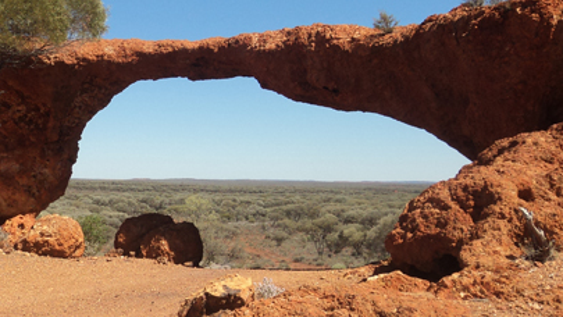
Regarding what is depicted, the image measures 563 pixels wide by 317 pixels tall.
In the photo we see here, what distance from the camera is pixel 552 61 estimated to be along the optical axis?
9.94m

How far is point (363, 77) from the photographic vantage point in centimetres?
1315

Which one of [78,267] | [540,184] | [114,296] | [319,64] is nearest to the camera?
[540,184]

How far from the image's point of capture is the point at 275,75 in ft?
46.5

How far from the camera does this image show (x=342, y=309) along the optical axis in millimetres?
4835

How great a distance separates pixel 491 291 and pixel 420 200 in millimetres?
2382

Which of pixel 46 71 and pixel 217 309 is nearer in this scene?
pixel 217 309

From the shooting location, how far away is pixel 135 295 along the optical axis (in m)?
8.61

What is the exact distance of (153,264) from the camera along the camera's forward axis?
1239 centimetres

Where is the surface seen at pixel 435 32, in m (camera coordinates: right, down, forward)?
(3.10, -2.56, 11.45)

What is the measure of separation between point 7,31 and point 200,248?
7.05 metres

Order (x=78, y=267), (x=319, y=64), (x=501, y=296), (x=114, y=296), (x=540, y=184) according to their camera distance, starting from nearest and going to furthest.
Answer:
(x=501, y=296)
(x=540, y=184)
(x=114, y=296)
(x=78, y=267)
(x=319, y=64)

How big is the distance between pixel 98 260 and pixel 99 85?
17.5 ft

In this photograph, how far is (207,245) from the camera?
64.6 feet

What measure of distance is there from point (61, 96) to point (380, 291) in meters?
11.9

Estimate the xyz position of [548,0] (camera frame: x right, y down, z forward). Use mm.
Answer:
(4503, -2694, 9752)

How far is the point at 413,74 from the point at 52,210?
2323 centimetres

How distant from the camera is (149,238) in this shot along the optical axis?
1378cm

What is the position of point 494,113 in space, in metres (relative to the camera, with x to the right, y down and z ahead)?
(4.18, -0.91, 11.35)

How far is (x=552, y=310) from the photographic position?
4829mm

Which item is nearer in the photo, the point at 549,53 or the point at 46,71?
the point at 549,53

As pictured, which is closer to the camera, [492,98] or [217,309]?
[217,309]

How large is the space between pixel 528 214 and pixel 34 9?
9794mm
